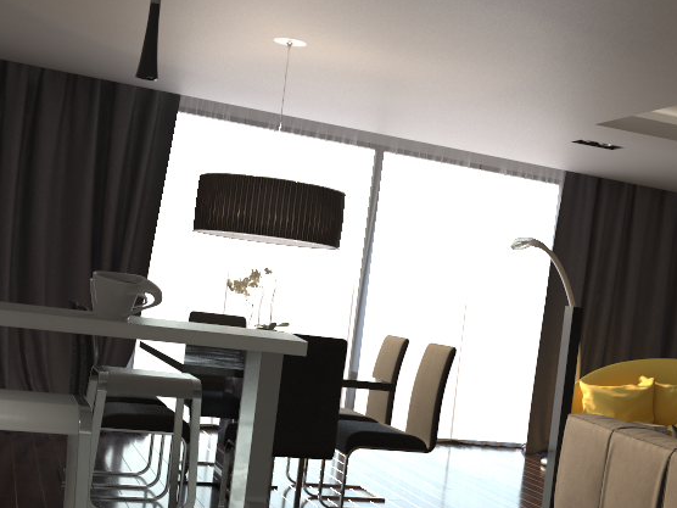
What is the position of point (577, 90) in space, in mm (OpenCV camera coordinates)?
(1381, -939, 6161)

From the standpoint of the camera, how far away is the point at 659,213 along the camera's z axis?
387 inches

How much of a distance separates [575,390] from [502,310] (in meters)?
1.49

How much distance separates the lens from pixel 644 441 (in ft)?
16.2

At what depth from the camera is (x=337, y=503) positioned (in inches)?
235

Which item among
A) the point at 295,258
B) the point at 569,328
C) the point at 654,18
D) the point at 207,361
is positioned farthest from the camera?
the point at 295,258

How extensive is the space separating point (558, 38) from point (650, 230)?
5152 millimetres

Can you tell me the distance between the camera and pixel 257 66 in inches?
262

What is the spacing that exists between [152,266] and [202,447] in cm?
158

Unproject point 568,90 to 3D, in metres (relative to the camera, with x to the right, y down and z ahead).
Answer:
(1.33, -0.94, 6.19)

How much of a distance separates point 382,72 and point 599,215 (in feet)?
12.6

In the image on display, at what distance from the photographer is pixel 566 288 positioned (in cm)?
843

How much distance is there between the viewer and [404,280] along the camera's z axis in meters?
9.22

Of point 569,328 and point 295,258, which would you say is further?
point 295,258

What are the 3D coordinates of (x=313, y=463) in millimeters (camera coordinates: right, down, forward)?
(-173, 1452, 7377)

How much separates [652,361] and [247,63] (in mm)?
4018

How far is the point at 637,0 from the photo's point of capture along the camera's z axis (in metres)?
4.40

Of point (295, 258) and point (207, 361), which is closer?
point (207, 361)

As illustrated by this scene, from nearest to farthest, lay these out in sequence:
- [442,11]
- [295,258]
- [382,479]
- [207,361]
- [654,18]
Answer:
[654,18], [442,11], [207,361], [382,479], [295,258]

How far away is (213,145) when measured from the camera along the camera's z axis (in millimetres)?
8529

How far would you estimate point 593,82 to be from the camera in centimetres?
590

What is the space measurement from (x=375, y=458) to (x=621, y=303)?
122 inches

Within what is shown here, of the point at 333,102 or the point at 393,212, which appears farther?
the point at 393,212
